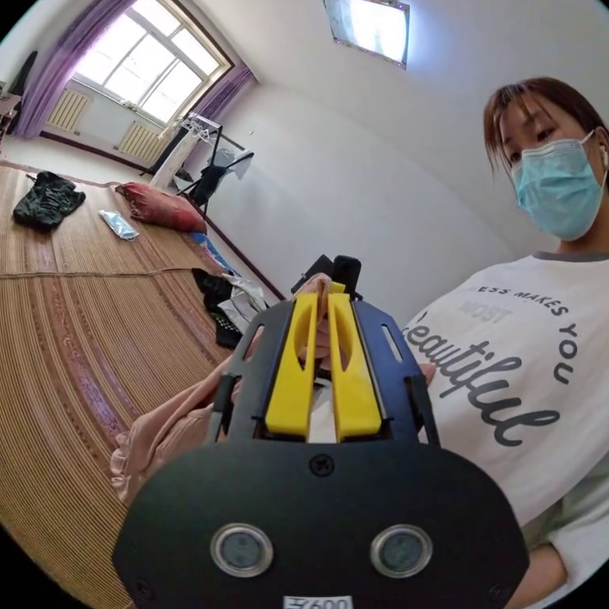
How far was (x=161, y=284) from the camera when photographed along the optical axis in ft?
4.058

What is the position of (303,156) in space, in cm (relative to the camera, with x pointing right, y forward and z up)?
(-6.5, 382.7, 288.9)

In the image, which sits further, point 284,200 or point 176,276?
point 284,200

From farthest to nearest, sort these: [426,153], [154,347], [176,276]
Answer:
[426,153], [176,276], [154,347]

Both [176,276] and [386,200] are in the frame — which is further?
[386,200]

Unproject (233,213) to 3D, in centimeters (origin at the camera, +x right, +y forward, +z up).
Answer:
(-154.0, 446.9, 192.5)

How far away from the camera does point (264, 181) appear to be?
4.166m

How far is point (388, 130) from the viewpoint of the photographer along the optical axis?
2988 mm

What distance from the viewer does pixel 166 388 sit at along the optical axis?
0.825 m

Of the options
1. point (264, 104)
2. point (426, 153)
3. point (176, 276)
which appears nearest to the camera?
point (176, 276)

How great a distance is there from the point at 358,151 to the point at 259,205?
2.207 metres

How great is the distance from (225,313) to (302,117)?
14.787 feet

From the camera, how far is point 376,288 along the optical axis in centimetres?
377.0

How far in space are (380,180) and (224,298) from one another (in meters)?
3.434

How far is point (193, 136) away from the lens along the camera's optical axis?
9.994 feet

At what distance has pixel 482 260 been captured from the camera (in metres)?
3.028

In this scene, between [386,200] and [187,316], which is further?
[386,200]

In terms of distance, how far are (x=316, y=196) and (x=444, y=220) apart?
233.5 centimetres

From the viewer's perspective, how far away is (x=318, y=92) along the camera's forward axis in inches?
128.06

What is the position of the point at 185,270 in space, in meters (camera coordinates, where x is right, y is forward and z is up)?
(-0.861, 1.484, 0.236)

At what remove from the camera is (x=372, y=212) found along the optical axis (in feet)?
11.801

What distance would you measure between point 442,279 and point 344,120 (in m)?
3.499

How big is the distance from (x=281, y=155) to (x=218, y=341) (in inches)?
166.55
